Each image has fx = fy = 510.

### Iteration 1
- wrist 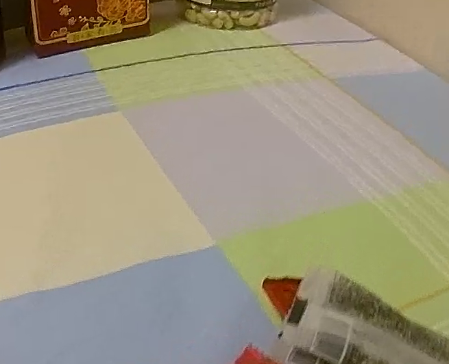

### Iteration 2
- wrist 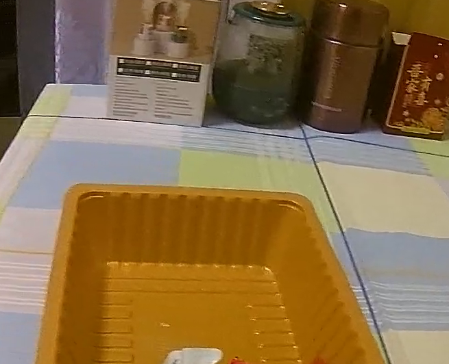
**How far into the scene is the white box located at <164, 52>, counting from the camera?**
About 640 mm.

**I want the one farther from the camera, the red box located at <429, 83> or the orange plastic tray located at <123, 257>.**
The red box.

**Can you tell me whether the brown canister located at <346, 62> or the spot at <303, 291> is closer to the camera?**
The spot at <303, 291>.

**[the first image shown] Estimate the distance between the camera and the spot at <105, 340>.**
About 202 mm.

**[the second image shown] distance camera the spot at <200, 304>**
About 411 mm.

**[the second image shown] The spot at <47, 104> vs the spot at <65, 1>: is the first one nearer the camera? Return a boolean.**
True

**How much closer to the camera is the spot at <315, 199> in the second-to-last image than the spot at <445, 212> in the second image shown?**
306 mm.

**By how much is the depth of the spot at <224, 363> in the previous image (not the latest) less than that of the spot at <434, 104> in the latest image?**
543 mm.

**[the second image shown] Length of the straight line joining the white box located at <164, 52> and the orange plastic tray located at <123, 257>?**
About 308 mm.

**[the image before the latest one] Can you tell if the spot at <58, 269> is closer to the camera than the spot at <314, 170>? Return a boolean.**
True

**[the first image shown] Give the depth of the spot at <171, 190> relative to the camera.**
About 284 mm.

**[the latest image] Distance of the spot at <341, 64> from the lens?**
About 698 mm.

